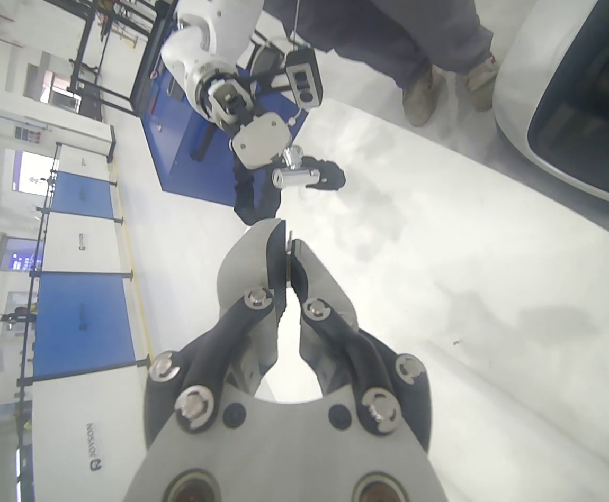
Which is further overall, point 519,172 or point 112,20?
point 112,20

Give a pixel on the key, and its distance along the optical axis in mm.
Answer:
(290,260), 125 mm

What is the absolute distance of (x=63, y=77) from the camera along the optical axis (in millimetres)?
4832

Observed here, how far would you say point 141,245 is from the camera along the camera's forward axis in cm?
361.2

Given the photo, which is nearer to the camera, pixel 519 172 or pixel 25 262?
pixel 519 172

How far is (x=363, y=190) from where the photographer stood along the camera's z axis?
1.573 ft

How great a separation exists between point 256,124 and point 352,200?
0.909ft

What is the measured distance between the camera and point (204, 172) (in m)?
0.751

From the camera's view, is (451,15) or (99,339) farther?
(99,339)

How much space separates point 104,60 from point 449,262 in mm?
6937

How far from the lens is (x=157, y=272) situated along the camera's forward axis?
10.014ft

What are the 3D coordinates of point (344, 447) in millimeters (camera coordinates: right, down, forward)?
(9, 42, 55)

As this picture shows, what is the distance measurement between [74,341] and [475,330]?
3747 mm

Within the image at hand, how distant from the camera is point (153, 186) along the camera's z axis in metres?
3.471

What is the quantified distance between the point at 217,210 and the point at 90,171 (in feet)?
15.652

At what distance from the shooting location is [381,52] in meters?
0.805

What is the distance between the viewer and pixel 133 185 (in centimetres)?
422.8

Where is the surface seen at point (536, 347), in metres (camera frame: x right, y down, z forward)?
(0.275, 0.115, 0.302)
